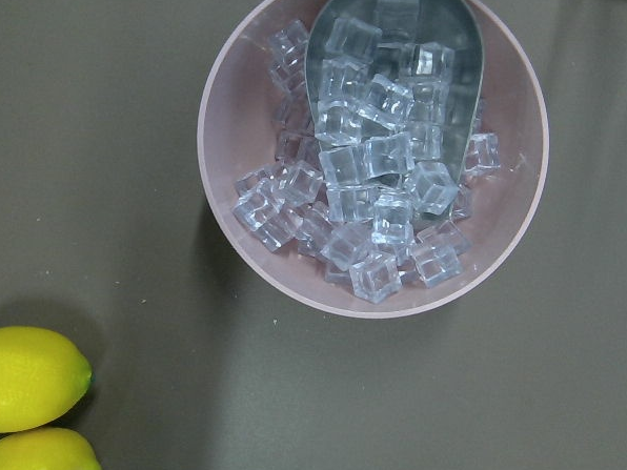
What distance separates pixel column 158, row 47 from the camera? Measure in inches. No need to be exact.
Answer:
Roughly 14 inches from the viewpoint.
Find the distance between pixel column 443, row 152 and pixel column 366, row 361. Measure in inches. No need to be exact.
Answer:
approx 7 inches
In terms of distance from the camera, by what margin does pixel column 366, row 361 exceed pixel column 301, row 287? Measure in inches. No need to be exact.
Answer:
My estimate is 3 inches.
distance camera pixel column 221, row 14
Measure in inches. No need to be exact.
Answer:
14 inches.
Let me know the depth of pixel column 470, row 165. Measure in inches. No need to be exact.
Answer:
Somewhere near 13 inches.
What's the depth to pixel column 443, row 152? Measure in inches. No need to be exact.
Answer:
Depth: 11 inches.
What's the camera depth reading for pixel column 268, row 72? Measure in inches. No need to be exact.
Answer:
The depth is 13 inches.
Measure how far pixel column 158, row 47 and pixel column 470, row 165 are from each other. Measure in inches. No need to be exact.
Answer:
About 10 inches.
